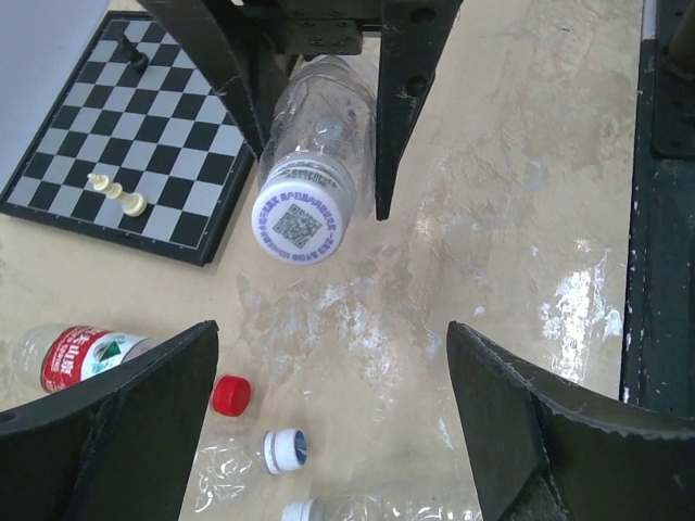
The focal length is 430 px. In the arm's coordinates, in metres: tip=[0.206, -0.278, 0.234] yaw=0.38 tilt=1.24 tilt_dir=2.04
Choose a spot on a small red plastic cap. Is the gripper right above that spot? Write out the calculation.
Small red plastic cap: at (232, 390)
Going straight down, the gripper lands at: (414, 392)
Gap right in the picture ≈ -0.139 m
Gap up in the picture ≈ 0.002 m
Picture right, in the arm's axes = (cos(yaw), sin(yaw)) = (cos(0.38), sin(0.38)) = (0.929, 0.371)
Picture up, in the arm's axes = (-sin(yaw), cos(yaw)) = (-0.371, 0.929)
Move = gap right × picture right + gap up × picture up = -0.139 × (0.929, 0.371) + 0.002 × (-0.371, 0.929) = (-0.130, -0.050) m
Target = tip + move = (0.206, -0.278) + (-0.130, -0.050) = (0.076, -0.328) m
Distance to move = √((-0.130)² + (-0.050)²) = 0.139 m
Lined up (within 0.02 m)? 0.139 ≥ 0.02, so no
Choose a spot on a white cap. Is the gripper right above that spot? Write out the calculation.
White cap: at (283, 445)
Going straight down, the gripper lands at: (414, 392)
Gap right in the picture ≈ -0.093 m
Gap up in the picture ≈ -0.039 m
Picture right, in the arm's axes = (cos(yaw), sin(yaw)) = (cos(0.38), sin(0.38)) = (0.929, 0.371)
Picture up, in the arm's axes = (-sin(yaw), cos(yaw)) = (-0.371, 0.929)
Move = gap right × picture right + gap up × picture up = -0.093 × (0.929, 0.371) + (-0.039) × (-0.371, 0.929) = (-0.072, -0.071) m
Target = tip + move = (0.206, -0.278) + (-0.072, -0.071) = (0.134, -0.349) m
Distance to move = √((-0.072)² + (-0.071)²) = 0.101 m
Lined up (within 0.02 m)? 0.101 ≥ 0.02, so no
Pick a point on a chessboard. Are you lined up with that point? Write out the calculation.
Chessboard: at (155, 130)
Going straight down, the gripper lands at: (414, 392)
Gap right in the picture ≈ -0.275 m
Gap up in the picture ≈ 0.293 m
Picture right, in the arm's axes = (cos(yaw), sin(yaw)) = (cos(0.38), sin(0.38)) = (0.929, 0.371)
Picture up, in the arm's axes = (-sin(yaw), cos(yaw)) = (-0.371, 0.929)
Move = gap right × picture right + gap up × picture up = -0.275 × (0.929, 0.371) + 0.293 × (-0.371, 0.929) = (-0.364, 0.170) m
Target = tip + move = (0.206, -0.278) + (-0.364, 0.170) = (-0.158, -0.108) m
Distance to move = √((-0.364)² + 0.170²) = 0.402 m
Lined up (within 0.02 m)? 0.402 ≥ 0.02, so no
